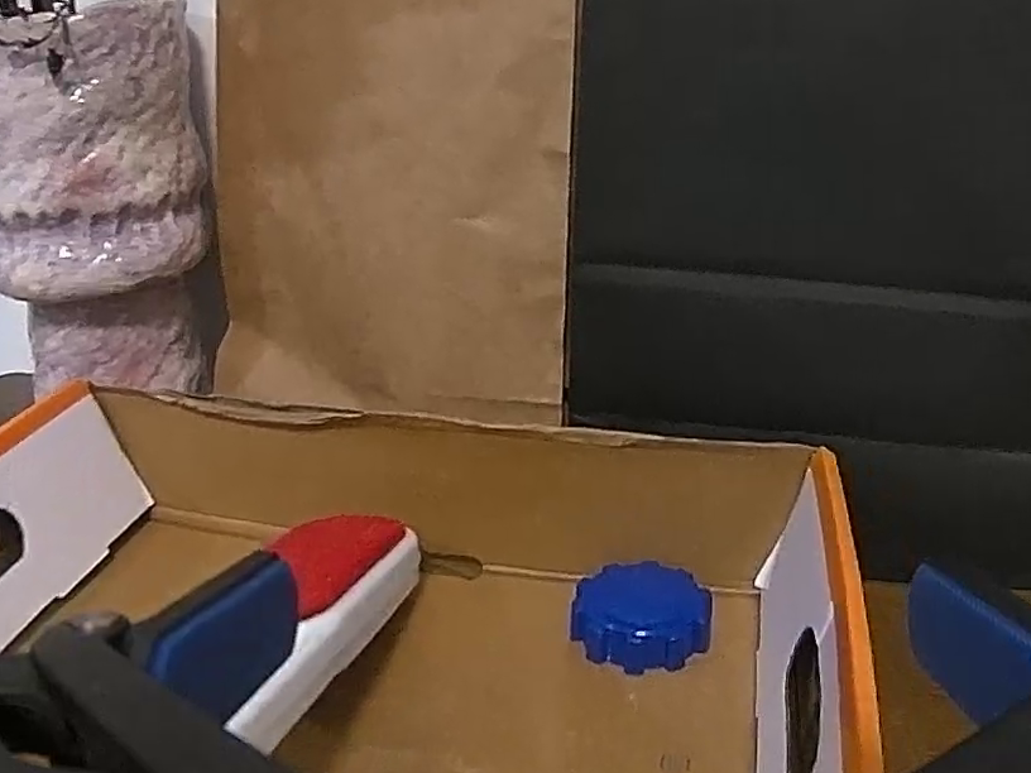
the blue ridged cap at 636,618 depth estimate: 0.334 m
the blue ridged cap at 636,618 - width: 0.053 m
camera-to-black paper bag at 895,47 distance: 0.329 m
